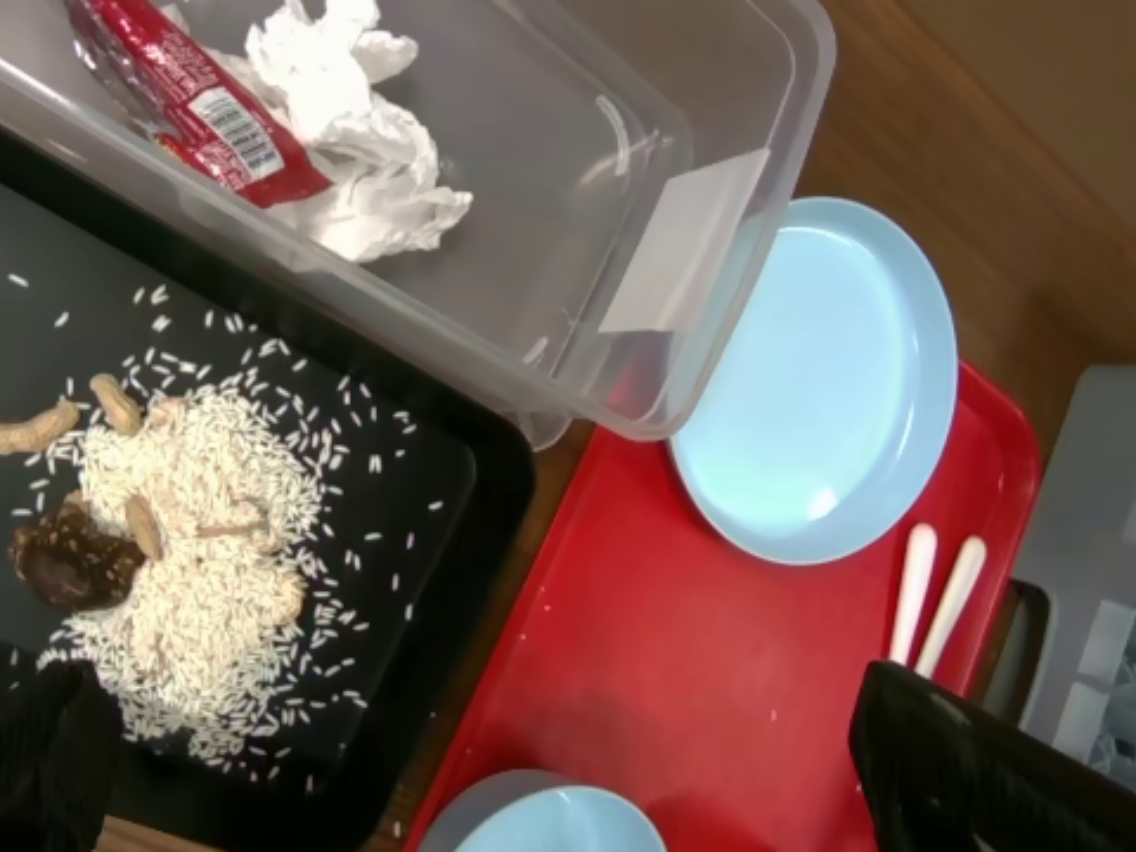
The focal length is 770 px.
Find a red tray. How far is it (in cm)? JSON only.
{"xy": [670, 678], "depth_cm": 38.6}
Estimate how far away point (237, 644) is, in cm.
30.4
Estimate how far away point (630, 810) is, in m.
0.322
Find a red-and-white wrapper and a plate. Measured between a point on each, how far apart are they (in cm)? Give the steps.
Red-and-white wrapper: pixel (209, 121), depth ≈ 24.7 cm
Plate: pixel (808, 441), depth ≈ 41.2 cm
Gap across the image ≈ 28.3 cm
Depth gap = 41.2 - 24.7 = 16.5 cm
Straight-line distance = sqrt(gap across the image^2 + depth gap^2) = sqrt(28.3^2 + 16.5^2) = 32.8 cm
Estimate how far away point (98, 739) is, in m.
0.091
